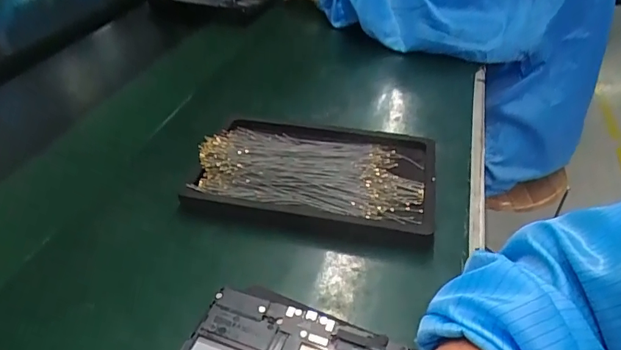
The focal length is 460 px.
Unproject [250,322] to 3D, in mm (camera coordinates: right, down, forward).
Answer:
(-43, 106, 334)

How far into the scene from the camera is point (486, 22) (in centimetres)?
63.2

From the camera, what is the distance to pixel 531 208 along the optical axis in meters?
0.913

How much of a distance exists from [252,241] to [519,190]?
66.5cm

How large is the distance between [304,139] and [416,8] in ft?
0.854

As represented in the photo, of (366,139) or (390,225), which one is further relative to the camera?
(366,139)

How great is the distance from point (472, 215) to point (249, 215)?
0.215 meters

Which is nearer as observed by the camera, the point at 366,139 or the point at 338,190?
the point at 338,190

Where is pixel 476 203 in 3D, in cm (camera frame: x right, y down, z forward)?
(16.5, 2.9, 46.2)

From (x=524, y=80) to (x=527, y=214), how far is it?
0.317m

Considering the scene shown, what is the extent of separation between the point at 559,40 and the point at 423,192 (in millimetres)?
376

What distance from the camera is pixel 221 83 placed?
3.767 feet

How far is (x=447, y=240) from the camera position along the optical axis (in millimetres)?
432

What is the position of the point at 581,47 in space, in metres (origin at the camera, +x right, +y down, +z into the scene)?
(0.399, -0.187, 0.686)

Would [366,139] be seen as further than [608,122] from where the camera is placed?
No

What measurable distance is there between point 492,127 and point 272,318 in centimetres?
58.3

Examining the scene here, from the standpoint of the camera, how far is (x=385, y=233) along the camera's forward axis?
1.385 ft

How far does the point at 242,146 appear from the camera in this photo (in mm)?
513

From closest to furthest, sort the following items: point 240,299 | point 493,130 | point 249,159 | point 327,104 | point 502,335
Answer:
point 502,335 < point 240,299 < point 249,159 < point 493,130 < point 327,104

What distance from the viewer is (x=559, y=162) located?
2.859 feet

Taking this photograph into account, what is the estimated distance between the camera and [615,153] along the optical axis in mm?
1541

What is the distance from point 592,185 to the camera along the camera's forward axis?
157.8 centimetres

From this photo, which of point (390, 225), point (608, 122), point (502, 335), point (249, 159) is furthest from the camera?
point (608, 122)
